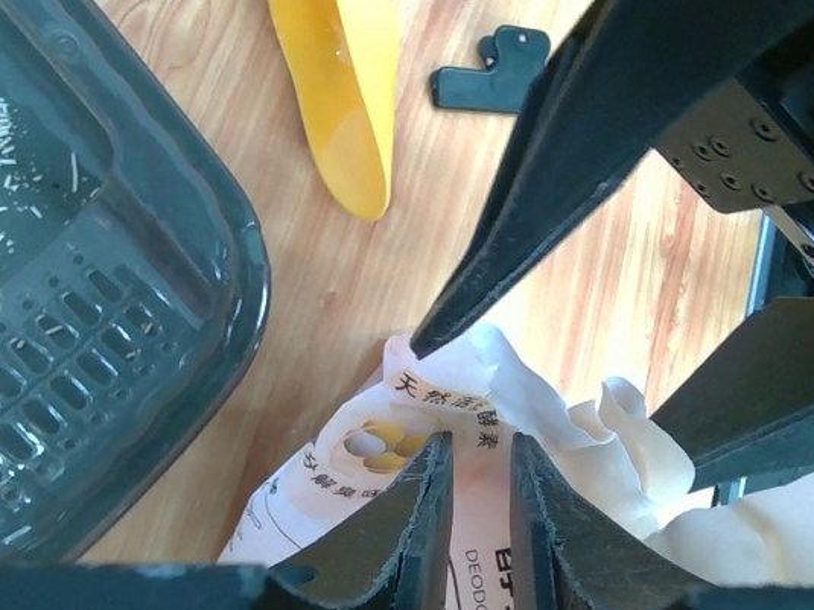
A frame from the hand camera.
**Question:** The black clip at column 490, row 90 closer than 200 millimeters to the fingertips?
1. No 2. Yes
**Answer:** 1

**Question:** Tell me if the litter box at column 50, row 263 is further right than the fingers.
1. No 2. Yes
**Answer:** 1

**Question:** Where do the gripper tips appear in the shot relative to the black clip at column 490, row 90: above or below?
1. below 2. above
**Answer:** 1

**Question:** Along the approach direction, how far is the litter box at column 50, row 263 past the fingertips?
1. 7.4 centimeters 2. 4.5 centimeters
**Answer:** 1

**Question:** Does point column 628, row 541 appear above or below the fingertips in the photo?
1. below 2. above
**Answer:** 1

